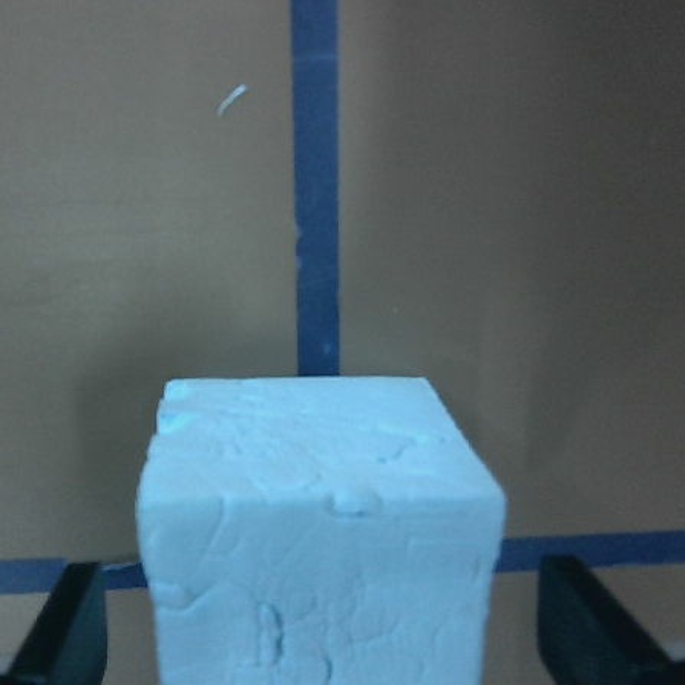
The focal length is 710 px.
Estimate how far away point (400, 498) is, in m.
0.11
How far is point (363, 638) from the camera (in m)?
0.12
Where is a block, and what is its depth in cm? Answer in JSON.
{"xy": [321, 515], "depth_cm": 11.2}
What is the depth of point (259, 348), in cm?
16.8
